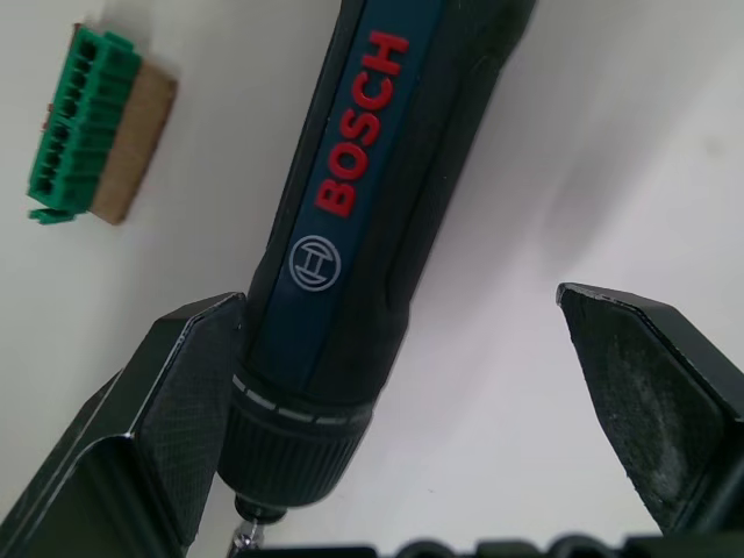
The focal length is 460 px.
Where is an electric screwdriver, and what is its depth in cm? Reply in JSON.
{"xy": [412, 66], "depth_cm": 8.1}
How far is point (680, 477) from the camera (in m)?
0.066
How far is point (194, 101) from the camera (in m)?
0.120
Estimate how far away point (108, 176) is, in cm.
12.3
